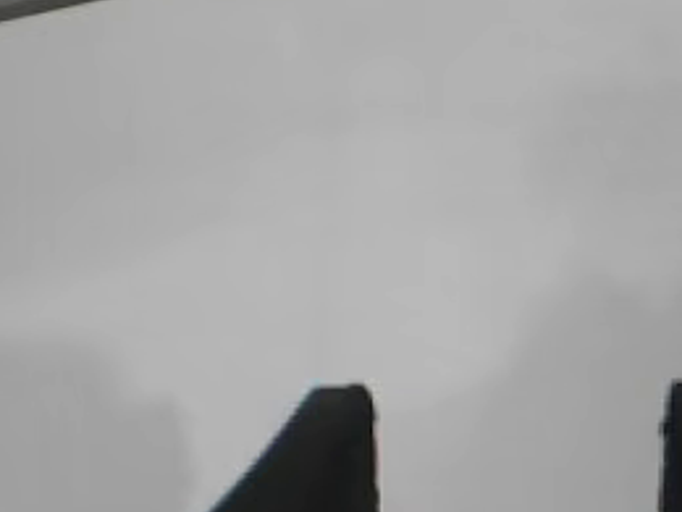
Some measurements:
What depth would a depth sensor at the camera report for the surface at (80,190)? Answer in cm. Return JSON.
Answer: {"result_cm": 28.0}
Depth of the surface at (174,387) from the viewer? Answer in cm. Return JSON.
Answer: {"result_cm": 27.2}
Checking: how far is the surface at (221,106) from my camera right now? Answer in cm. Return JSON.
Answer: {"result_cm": 28.9}
